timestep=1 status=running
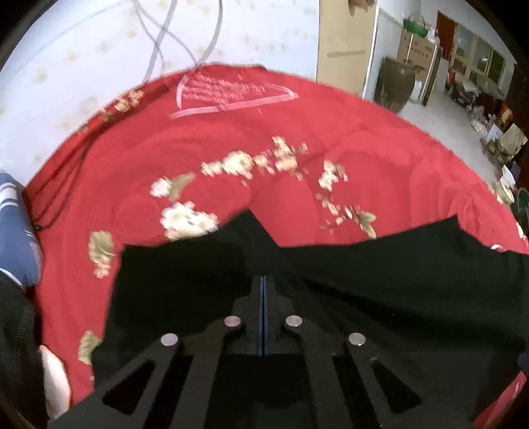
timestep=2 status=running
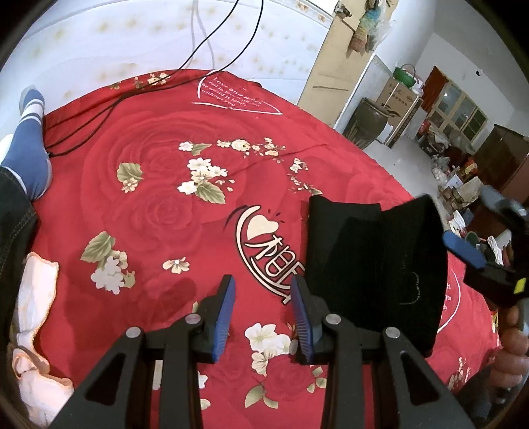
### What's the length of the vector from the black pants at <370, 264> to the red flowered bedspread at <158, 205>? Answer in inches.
9.9

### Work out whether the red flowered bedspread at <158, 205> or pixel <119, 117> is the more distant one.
pixel <119, 117>

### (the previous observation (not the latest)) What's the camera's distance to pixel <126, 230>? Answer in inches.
6.6

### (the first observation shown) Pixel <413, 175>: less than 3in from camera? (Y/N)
N

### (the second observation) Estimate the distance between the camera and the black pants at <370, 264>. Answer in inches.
8.3

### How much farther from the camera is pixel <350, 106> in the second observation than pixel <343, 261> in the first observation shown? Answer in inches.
51.5

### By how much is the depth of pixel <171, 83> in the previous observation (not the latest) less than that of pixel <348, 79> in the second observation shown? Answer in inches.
30.0

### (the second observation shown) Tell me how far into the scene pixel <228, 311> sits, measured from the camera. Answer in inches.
3.8

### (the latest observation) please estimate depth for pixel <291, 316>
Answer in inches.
7.2

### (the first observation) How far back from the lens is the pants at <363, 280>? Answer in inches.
5.0

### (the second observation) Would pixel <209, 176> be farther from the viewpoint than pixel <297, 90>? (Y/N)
N

